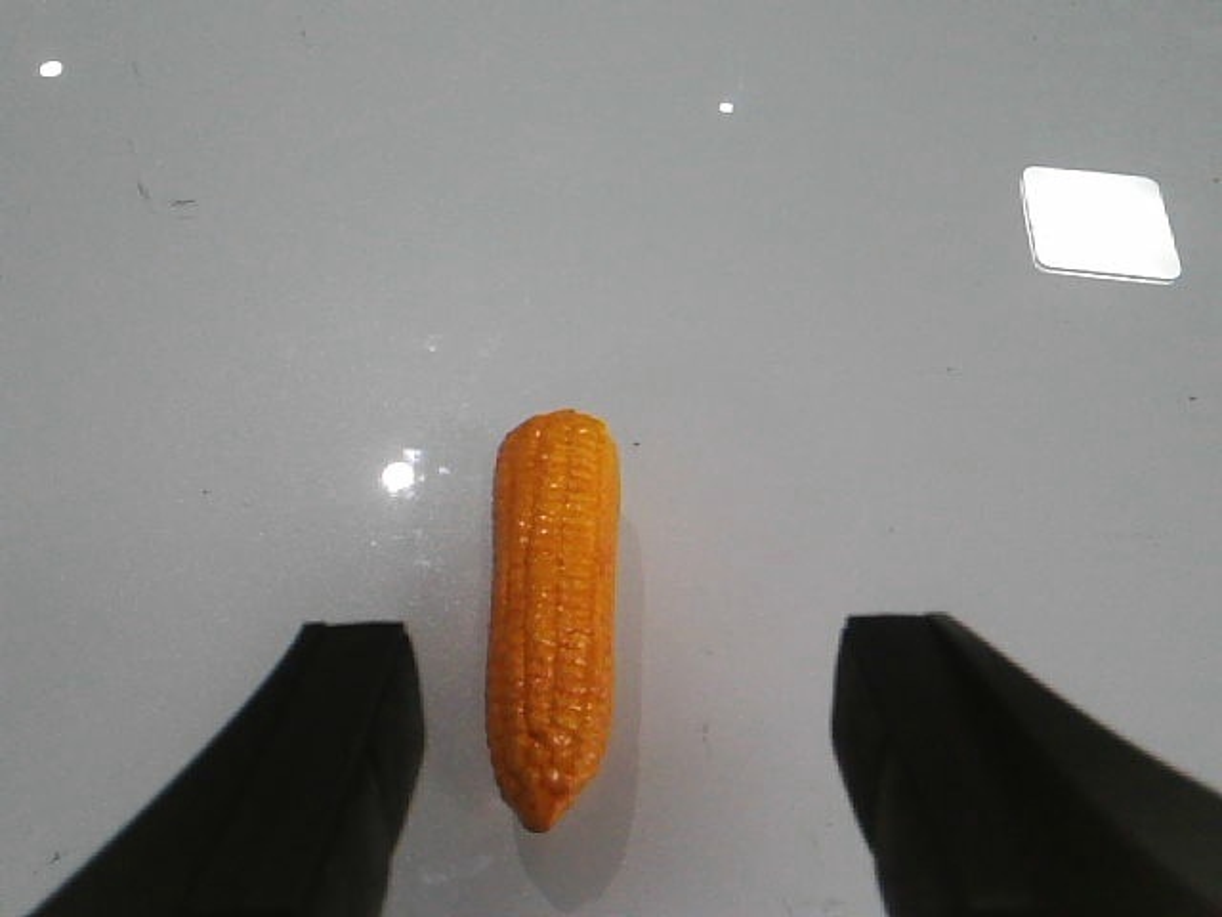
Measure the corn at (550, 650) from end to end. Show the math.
Physical size ≈ 13.1 cm
Edge pixels: (546, 830), (557, 414)
Size in pixels = √((557 - 546)² + (830 - 414)²) = 416 px
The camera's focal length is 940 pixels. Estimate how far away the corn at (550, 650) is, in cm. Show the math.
Depth = focal length × physical size / size in pixels = 940 × 13.1 / 416 = 29.6 cm
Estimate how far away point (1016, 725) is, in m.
0.09
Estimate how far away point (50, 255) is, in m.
0.41
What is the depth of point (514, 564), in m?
0.29
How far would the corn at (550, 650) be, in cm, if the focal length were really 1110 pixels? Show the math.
Depth = focal length × physical size / size in pixels = 1110 × 13.1 / 416 = 35.0 cm
